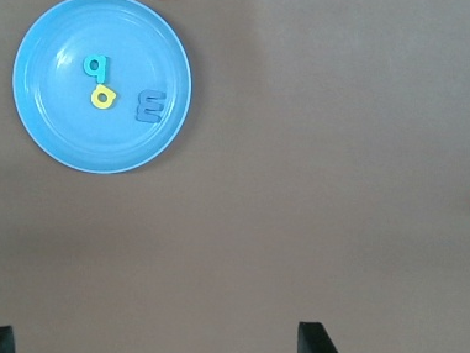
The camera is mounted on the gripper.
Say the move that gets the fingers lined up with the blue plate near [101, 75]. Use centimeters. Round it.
Left: 9 cm and up: 11 cm
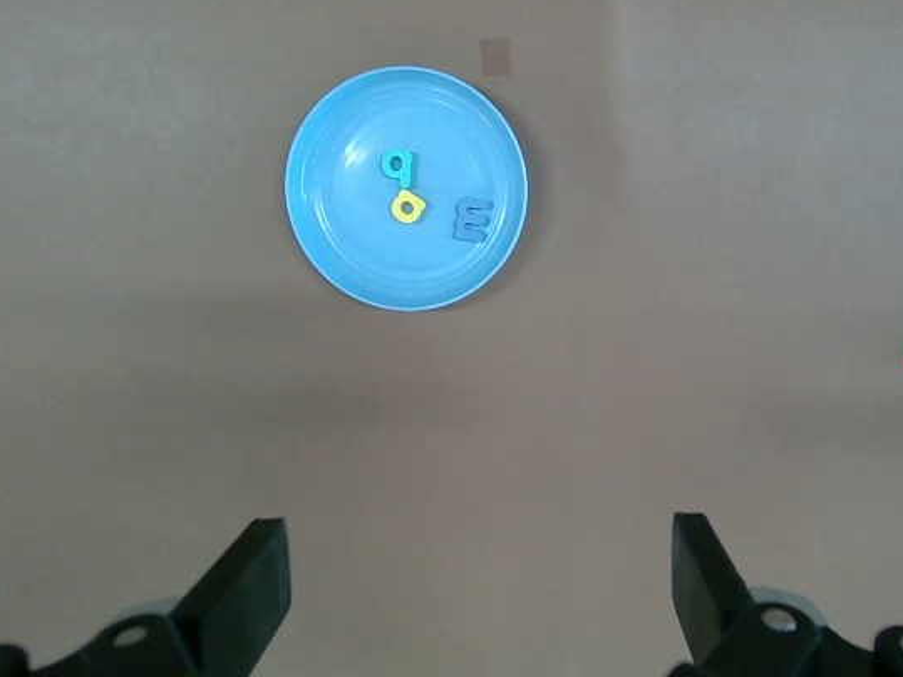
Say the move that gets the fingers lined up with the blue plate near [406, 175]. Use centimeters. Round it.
Left: 9 cm and up: 12 cm
